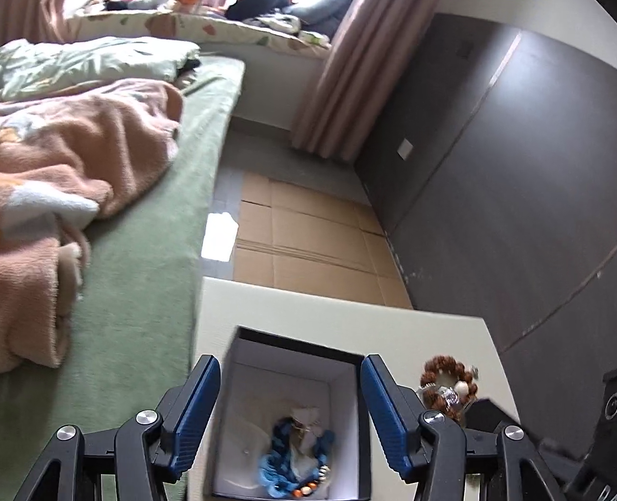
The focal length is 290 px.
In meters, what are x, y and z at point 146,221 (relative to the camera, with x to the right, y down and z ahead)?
(-0.183, -0.038, 0.295)

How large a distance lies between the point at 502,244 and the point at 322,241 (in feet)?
2.174

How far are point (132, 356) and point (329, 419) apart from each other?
17.2 centimetres

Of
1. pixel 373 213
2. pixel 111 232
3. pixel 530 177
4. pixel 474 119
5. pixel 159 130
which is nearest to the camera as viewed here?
pixel 111 232

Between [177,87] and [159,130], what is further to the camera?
[177,87]

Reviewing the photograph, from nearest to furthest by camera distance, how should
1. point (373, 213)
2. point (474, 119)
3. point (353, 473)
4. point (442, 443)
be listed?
point (442, 443), point (353, 473), point (474, 119), point (373, 213)

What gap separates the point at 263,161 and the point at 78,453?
4.822 feet

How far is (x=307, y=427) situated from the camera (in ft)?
0.623

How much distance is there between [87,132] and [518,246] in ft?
3.201

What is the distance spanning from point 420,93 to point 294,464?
1.530m

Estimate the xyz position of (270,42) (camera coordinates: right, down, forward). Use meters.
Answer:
(-0.172, -1.091, 1.230)

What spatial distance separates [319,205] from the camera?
1.316 meters

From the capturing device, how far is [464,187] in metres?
0.928

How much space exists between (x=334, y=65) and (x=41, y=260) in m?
1.468

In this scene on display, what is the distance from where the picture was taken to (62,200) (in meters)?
0.187

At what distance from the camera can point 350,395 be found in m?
0.202

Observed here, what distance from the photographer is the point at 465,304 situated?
83.5 centimetres

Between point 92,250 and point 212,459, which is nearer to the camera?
point 212,459

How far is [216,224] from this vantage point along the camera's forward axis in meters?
0.983

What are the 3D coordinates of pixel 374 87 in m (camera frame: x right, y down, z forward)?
(0.363, -0.881, 1.371)

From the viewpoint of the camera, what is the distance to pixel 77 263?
0.581ft

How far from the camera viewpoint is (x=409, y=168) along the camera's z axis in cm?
125.7
